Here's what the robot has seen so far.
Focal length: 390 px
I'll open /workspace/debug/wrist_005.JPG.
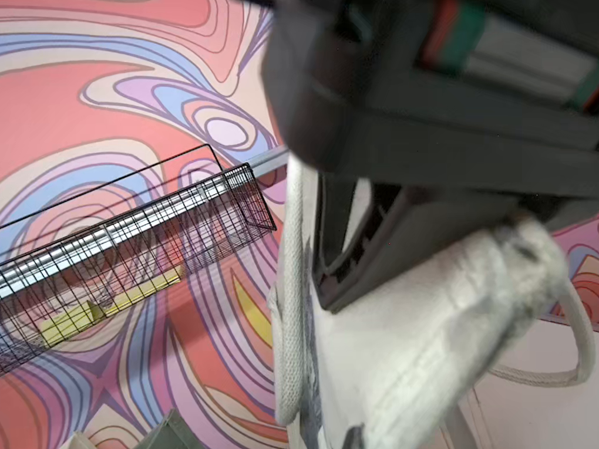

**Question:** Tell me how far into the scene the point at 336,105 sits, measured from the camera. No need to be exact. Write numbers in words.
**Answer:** five centimetres

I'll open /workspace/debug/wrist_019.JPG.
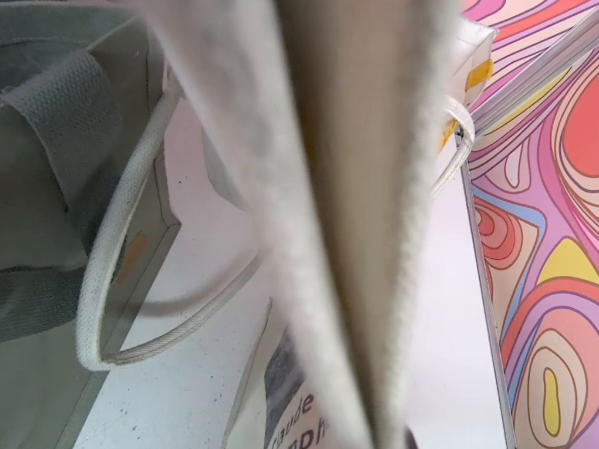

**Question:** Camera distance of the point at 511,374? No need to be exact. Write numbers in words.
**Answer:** sixty-five centimetres

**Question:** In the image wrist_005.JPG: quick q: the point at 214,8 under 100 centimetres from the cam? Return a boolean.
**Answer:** true

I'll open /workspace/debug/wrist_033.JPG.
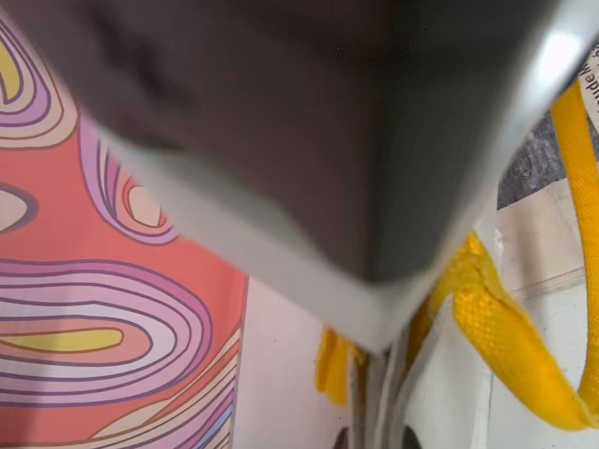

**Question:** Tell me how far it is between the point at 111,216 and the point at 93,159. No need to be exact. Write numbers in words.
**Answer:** eight centimetres

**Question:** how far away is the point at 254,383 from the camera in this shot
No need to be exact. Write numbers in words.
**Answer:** sixty-seven centimetres

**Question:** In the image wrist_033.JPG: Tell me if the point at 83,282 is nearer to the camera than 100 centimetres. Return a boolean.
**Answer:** true

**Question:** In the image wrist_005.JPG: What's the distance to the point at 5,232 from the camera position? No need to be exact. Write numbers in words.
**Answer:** sixty centimetres

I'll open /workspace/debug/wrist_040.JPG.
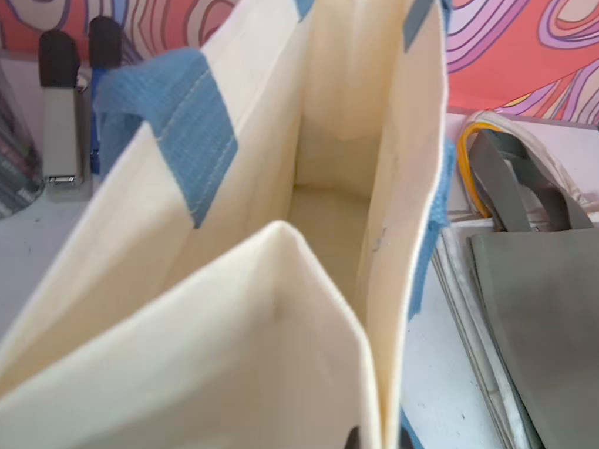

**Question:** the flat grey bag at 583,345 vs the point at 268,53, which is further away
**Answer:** the flat grey bag at 583,345

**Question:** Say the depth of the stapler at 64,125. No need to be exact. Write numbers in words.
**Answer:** thirty-nine centimetres

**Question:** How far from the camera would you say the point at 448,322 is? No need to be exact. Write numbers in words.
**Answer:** forty-one centimetres

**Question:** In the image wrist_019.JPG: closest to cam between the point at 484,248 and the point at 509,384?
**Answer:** the point at 509,384

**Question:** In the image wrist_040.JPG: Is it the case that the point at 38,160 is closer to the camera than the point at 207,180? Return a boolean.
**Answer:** false

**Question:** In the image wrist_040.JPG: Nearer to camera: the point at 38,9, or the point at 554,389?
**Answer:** the point at 554,389

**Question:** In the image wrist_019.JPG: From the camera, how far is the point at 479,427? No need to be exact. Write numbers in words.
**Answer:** fifty-six centimetres

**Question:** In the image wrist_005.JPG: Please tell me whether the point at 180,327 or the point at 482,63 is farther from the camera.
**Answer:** the point at 180,327

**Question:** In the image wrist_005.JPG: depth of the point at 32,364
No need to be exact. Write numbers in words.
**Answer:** sixty-one centimetres

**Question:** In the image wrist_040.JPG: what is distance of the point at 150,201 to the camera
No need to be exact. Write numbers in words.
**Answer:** twelve centimetres

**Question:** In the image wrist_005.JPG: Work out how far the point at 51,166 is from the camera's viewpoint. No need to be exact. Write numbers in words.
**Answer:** sixty-two centimetres

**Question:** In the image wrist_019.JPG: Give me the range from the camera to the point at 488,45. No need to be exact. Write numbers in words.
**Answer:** fifty-three centimetres

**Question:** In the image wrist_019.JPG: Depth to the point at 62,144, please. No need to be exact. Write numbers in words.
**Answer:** twenty centimetres

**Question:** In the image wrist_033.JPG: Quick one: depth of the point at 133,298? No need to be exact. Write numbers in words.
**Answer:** sixty-six centimetres

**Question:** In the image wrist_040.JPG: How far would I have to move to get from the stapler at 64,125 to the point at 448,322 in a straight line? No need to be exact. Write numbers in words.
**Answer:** forty-one centimetres

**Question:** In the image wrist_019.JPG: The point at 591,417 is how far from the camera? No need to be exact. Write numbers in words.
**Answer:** fifty-one centimetres

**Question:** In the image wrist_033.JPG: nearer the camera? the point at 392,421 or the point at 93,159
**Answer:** the point at 392,421

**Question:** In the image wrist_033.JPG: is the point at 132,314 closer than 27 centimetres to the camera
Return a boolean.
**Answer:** false

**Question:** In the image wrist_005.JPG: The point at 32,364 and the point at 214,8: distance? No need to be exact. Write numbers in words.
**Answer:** fifty-seven centimetres

